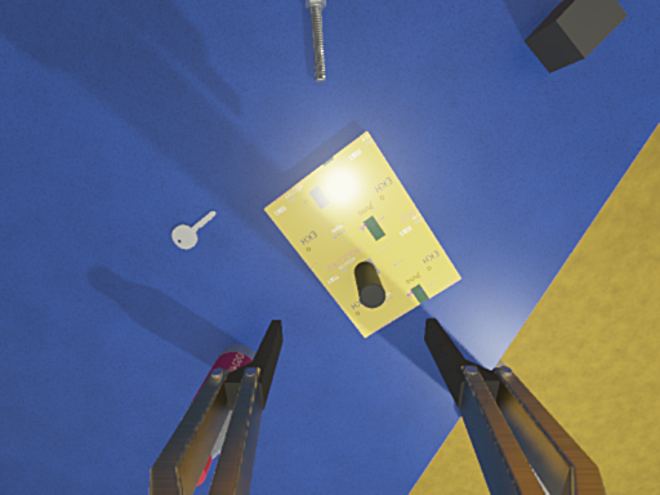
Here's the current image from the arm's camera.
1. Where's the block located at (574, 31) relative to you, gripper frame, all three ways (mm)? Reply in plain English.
180 millimeters to the right, 194 millimeters up and 124 millimeters forward, relative to the hand.
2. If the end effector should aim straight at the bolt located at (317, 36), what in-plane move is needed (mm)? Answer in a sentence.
Shift 27 millimeters to the left and 200 millimeters up.
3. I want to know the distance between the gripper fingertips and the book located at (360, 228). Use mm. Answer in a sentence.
I'd put it at 146 millimeters.
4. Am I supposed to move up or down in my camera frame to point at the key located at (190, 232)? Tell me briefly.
Up, toward the key located at (190, 232).
